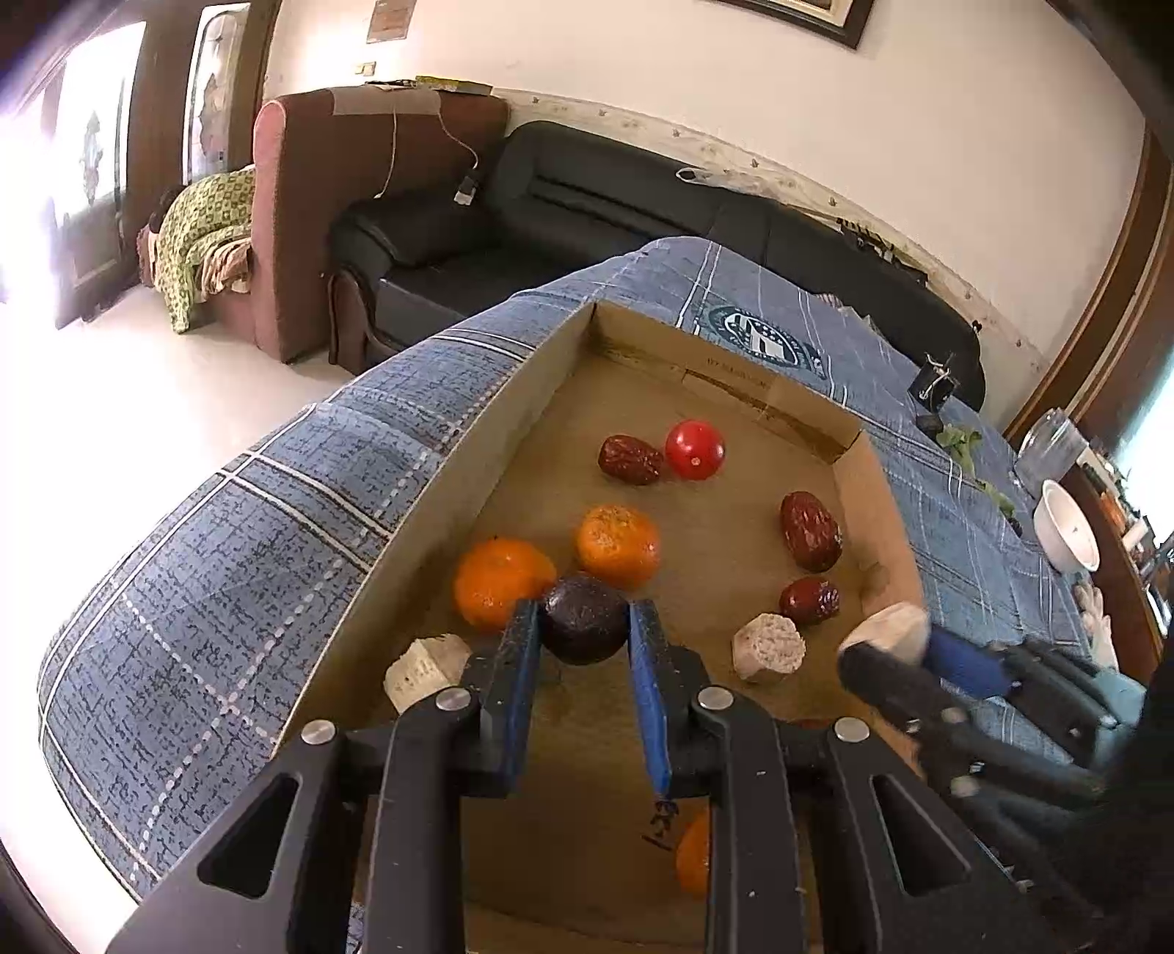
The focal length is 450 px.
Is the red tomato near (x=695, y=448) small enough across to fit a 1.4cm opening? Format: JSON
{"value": false}

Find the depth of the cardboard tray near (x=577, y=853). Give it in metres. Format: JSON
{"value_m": 0.098}

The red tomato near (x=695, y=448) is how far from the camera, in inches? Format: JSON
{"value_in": 8.1}

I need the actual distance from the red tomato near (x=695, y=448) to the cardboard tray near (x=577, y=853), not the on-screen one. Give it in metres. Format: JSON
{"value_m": 0.171}

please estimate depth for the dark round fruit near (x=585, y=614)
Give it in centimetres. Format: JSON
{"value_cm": 11.3}

